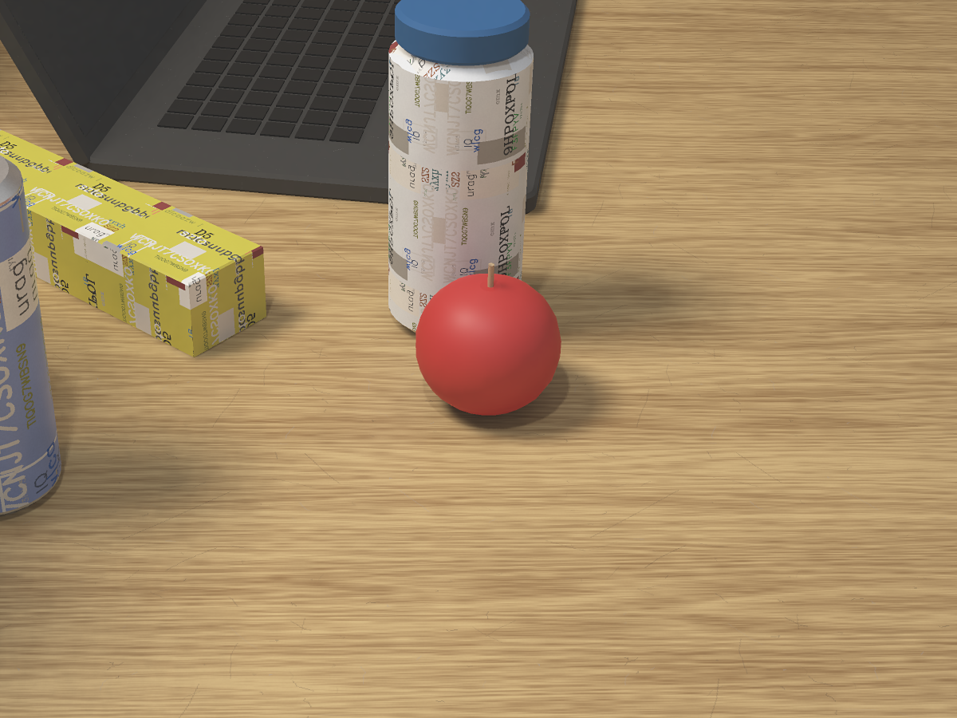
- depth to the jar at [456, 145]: 665 mm.
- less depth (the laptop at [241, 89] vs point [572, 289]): Point [572, 289].
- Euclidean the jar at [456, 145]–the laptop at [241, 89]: 292 mm.
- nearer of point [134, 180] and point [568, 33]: Point [134, 180].
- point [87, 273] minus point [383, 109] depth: -173 mm.
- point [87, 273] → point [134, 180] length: 125 mm.
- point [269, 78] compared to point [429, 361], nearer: Point [429, 361].
